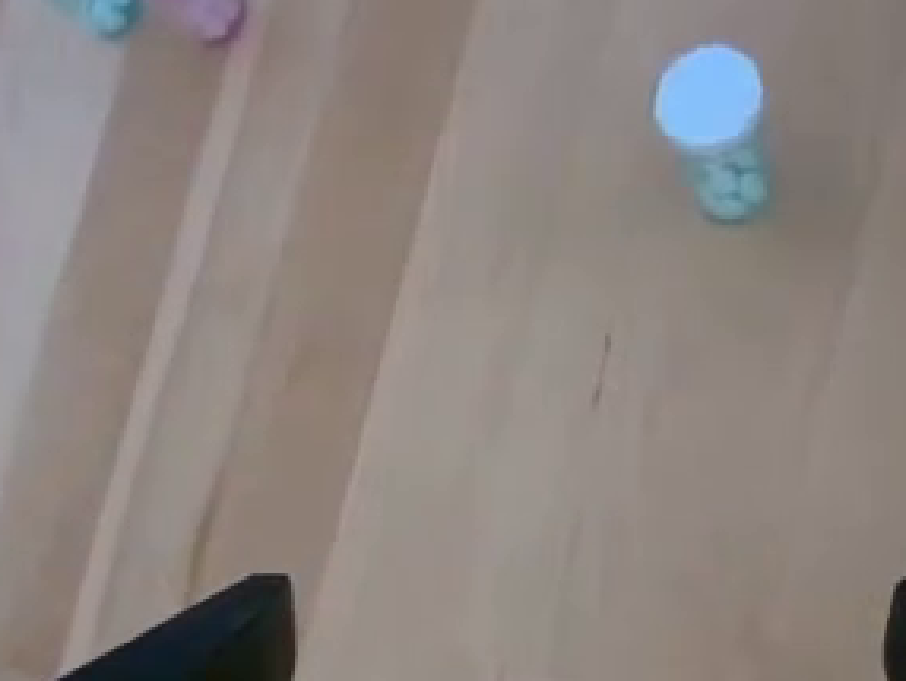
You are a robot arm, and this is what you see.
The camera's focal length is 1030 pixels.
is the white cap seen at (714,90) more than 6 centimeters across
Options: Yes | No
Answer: No
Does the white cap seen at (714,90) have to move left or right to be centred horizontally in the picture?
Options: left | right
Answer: left
